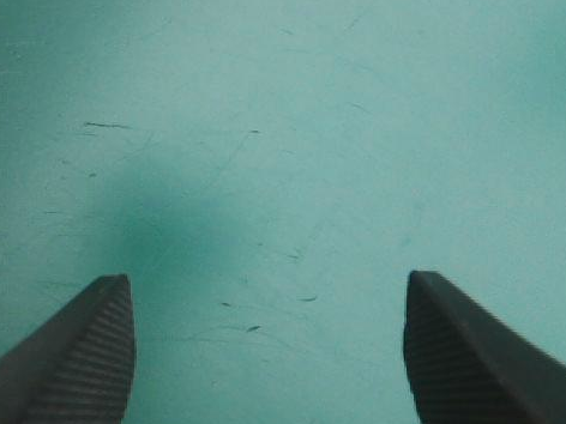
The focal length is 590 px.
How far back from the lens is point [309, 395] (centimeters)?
32.3 centimeters.

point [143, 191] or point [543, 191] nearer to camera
Point [143, 191].

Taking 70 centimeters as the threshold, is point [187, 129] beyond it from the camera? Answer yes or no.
No.

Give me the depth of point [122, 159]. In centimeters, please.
29.3 centimeters.

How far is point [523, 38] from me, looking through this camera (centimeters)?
34.0 centimeters.

